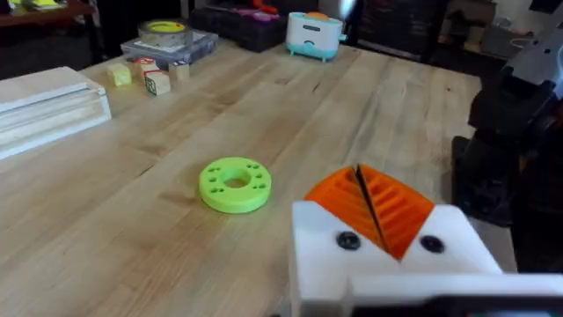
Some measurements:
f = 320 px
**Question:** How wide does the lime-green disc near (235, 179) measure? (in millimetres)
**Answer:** 85 mm

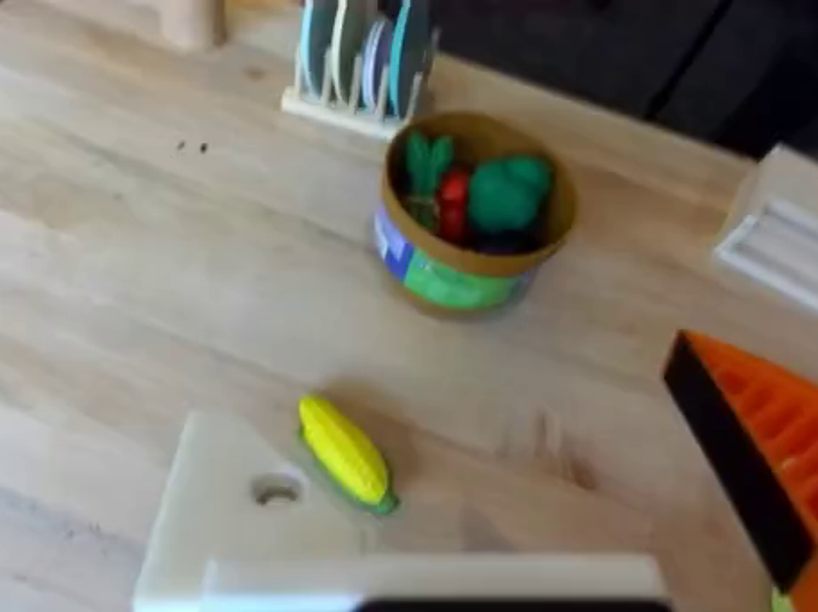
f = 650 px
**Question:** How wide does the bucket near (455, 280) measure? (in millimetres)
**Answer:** 135 mm

